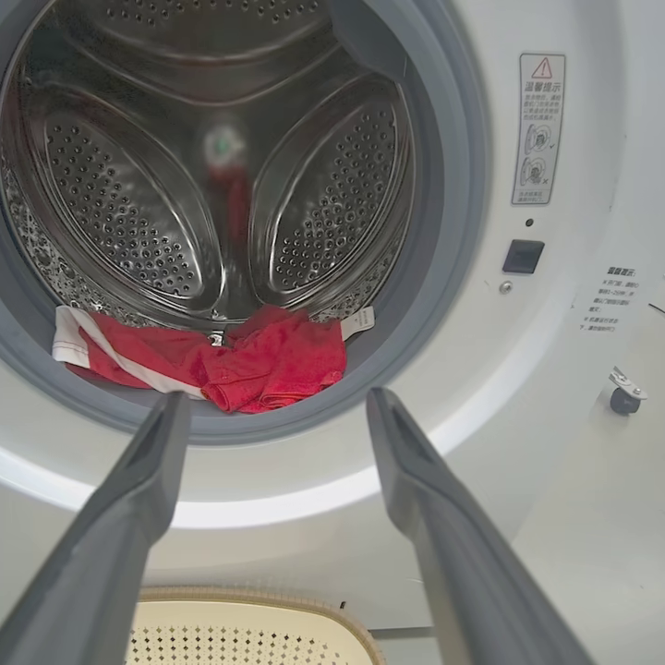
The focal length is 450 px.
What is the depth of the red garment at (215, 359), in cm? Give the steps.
Real size ≈ 20.2 cm
Edge pixels: (64, 361), (345, 358)
Apparent size = √((345 - 64)² + (361 - 358)²) = 281 px
Depth = focal length · real size / apparent size = 450 · 20.2 / 281 = 32.3 cm
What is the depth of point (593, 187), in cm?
25.4
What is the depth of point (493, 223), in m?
0.27
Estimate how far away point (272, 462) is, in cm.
36.9
